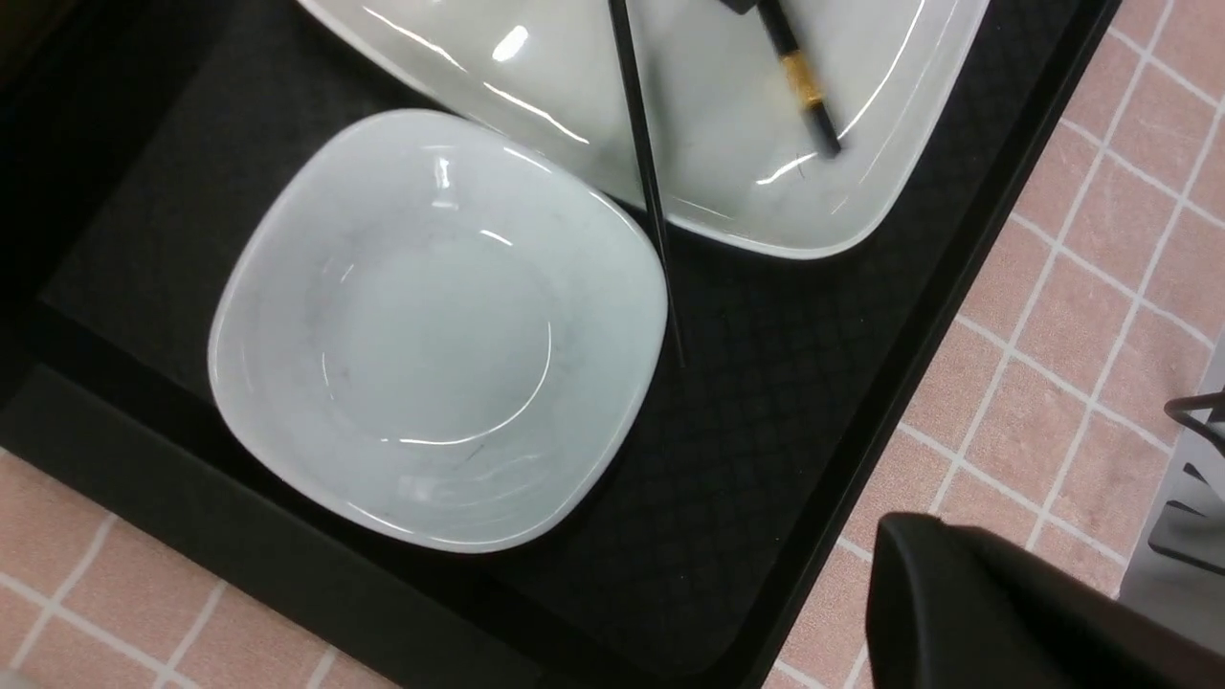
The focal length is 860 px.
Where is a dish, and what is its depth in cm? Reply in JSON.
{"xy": [435, 341], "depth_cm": 29.0}
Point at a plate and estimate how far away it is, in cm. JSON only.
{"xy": [512, 58], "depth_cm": 30.7}
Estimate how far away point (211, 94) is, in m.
0.29
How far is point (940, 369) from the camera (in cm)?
33.1
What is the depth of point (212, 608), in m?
0.27
